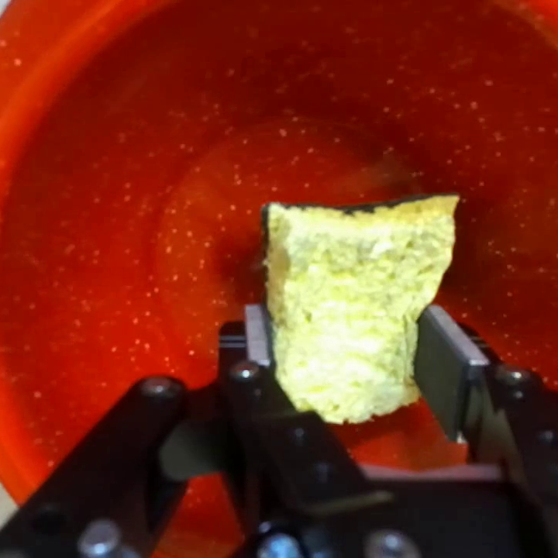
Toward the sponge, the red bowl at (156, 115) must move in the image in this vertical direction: down.
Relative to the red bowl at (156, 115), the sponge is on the right in the image.
